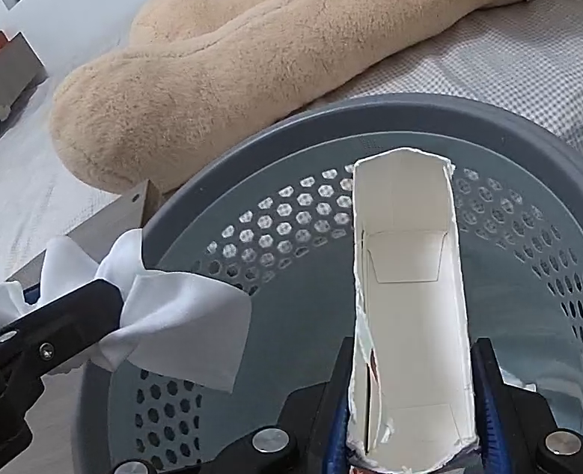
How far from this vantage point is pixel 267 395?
327mm

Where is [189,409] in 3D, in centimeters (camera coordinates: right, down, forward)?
(-6.7, 10.3, 26.7)

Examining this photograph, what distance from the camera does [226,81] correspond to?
46.7 cm

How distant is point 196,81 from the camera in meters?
0.463

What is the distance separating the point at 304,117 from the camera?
0.250m

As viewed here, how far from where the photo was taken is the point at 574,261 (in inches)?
6.45

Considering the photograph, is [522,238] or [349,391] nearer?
[349,391]

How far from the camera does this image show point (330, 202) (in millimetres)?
284

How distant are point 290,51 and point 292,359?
1.017 feet

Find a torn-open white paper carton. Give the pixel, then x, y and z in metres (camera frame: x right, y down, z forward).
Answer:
[409, 308], at (0.026, 0.016, 0.099)

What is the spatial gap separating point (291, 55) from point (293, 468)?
0.451 metres

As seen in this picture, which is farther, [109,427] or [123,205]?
[123,205]

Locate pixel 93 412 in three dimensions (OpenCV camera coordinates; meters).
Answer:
(-0.104, 0.084, 0.205)

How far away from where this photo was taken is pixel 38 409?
0.264m

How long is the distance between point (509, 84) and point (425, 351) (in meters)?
0.405

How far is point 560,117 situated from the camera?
37.0 cm

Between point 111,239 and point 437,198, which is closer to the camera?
point 437,198

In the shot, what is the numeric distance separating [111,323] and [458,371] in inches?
4.17
